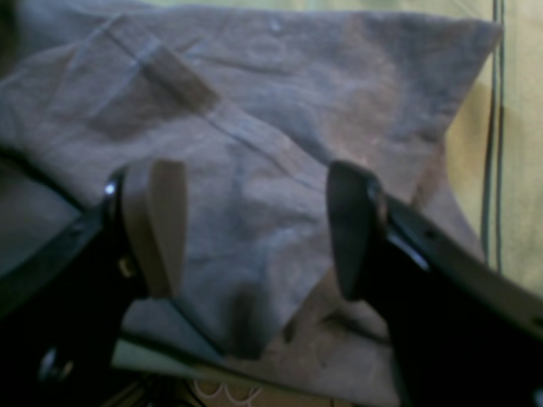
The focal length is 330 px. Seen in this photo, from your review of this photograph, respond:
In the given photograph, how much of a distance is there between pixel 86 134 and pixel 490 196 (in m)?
0.228

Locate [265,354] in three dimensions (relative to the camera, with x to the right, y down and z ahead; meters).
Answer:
(-0.003, 0.066, 0.143)

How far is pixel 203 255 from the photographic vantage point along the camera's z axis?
15.3 cm

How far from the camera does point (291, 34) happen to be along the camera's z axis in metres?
0.195

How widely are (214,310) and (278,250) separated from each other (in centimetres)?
3.9

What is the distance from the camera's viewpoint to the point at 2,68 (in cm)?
18.6

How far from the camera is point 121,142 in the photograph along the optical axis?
17.0 cm

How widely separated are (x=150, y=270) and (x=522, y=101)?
24.8 cm

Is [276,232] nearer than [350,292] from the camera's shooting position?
No

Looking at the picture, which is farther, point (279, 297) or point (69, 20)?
point (69, 20)

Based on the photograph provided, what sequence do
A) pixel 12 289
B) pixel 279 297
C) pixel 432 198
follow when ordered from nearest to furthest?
pixel 12 289 < pixel 279 297 < pixel 432 198

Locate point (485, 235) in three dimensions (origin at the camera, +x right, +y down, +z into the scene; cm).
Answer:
(11.9, 1.8, 18.9)

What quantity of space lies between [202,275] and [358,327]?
7.8 cm

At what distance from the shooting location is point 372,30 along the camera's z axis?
0.192 m

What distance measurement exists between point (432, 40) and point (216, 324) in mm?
184

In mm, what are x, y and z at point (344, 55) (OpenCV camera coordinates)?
(41, -83, 189)

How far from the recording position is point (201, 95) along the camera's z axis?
174mm

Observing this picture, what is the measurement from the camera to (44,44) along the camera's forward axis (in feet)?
0.625

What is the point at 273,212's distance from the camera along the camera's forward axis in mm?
151

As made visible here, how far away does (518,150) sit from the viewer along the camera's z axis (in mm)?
207

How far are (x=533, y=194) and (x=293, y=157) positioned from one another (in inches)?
5.79

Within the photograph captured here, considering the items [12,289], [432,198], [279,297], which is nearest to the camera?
[12,289]

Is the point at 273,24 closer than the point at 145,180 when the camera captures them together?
No
